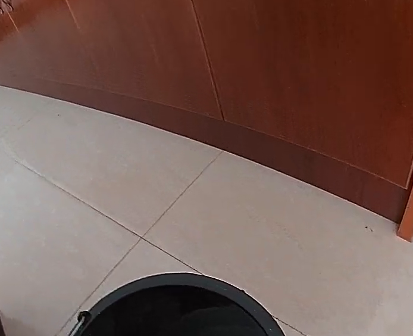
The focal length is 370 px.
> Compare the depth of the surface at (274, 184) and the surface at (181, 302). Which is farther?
surface at (274, 184)
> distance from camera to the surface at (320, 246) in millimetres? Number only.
625
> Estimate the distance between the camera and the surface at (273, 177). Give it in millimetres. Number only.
766
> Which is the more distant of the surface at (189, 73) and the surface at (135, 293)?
surface at (189, 73)
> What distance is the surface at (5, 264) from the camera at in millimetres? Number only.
762
